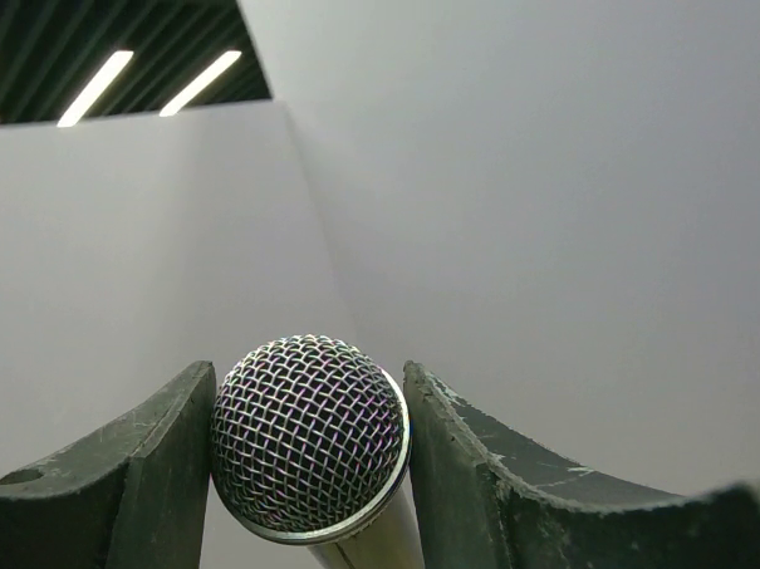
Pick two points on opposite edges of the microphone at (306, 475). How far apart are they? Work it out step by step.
Actual size: about 4.6 cm
Edges: (215, 485), (408, 464)
Apparent size = sqrt((408 - 215)^2 + (485 - 464)^2) = 194 px
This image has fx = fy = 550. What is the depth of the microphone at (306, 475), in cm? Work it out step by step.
Distance from the camera = focal length * actual size / apparent size = 550 * 4.6 / 194 = 13.0 cm
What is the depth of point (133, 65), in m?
3.596
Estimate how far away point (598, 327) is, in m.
0.630
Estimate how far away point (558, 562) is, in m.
0.062
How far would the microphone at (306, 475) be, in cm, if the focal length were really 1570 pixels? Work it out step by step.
Distance from the camera = focal length * actual size / apparent size = 1570 * 4.6 / 194 = 37.2 cm
